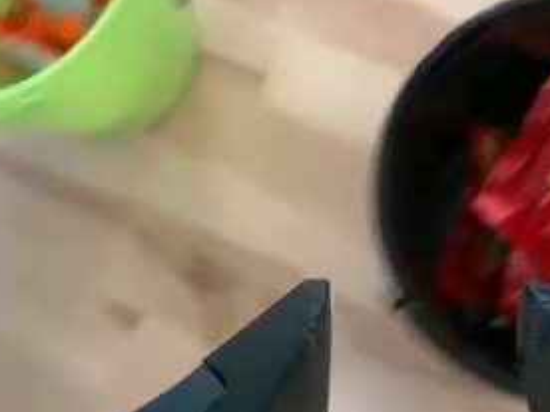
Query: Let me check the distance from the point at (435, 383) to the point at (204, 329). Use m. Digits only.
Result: 0.123
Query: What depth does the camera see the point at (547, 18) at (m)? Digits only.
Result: 0.232
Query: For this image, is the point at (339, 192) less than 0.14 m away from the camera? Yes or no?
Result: No
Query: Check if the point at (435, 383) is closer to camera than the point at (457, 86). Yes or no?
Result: No
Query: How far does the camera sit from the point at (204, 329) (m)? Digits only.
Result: 0.350
